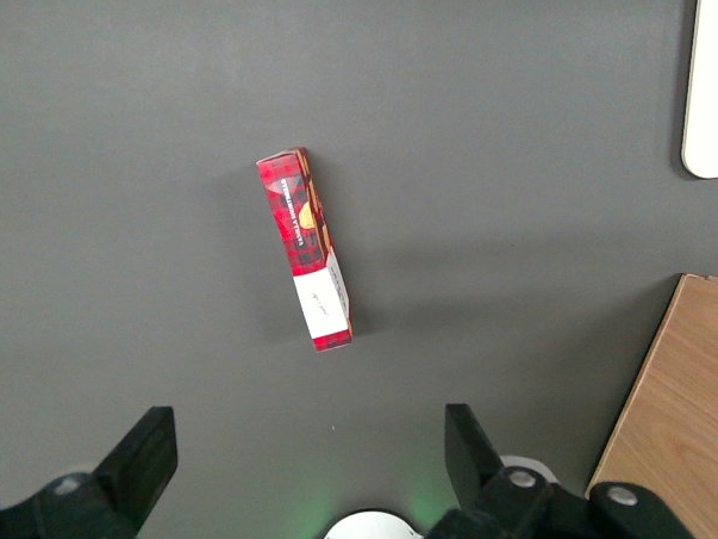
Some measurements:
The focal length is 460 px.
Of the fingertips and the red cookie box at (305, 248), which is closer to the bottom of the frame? the fingertips
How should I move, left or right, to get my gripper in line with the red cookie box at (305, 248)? left
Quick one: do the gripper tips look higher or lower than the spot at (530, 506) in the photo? higher
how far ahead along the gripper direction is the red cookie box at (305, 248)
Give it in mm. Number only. 322
